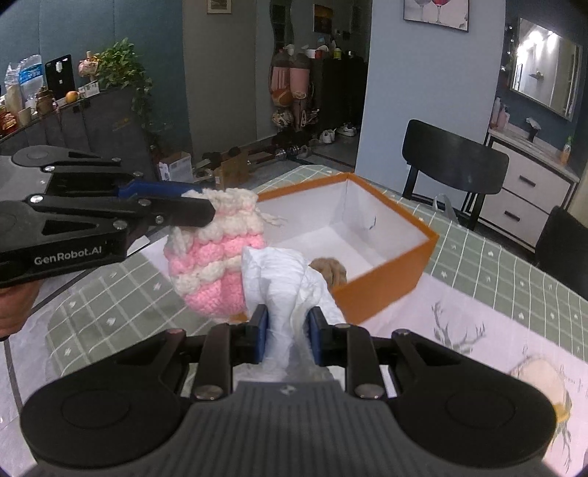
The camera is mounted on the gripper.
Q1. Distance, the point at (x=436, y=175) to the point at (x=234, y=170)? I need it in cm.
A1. ~147.7 cm

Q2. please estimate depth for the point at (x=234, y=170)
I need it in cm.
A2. ~194.9 cm

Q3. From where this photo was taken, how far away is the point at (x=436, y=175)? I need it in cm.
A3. ~86.9 cm

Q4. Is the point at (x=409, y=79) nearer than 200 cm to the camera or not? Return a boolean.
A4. true

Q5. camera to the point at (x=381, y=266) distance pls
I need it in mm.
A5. ~296 mm

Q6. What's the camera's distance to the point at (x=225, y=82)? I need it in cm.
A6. ~199.2 cm

